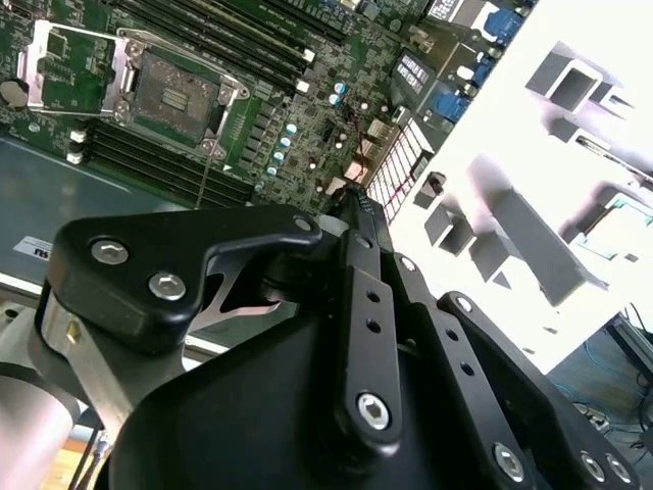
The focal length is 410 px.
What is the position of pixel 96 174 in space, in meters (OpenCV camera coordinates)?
(-0.200, -0.059, 0.351)

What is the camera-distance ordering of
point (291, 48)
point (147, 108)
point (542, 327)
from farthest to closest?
point (542, 327), point (147, 108), point (291, 48)

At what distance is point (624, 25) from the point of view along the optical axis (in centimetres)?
30.3

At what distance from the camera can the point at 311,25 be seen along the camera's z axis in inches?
11.39

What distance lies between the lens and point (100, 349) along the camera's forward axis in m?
0.07

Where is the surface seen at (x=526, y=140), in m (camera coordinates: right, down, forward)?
(0.177, -0.089, 0.352)

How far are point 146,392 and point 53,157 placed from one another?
353mm

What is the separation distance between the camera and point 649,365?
3.321 feet

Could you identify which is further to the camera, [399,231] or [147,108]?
[147,108]

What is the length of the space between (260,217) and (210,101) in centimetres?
24.4

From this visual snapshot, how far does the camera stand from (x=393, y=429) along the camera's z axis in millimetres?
64

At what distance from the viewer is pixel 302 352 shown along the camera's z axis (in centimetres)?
8.0

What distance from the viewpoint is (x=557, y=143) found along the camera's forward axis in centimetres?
35.3

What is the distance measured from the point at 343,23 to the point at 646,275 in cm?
42.0

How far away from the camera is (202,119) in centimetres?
32.5

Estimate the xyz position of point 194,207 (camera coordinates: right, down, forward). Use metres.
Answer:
(-0.120, -0.031, 0.370)

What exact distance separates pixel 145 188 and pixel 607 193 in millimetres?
424

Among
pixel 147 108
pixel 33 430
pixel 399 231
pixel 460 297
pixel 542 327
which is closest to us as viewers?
pixel 460 297

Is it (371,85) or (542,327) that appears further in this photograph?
(542,327)

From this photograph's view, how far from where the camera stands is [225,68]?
1.003 feet

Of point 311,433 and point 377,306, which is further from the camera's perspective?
point 377,306

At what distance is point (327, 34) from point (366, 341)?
0.893 ft
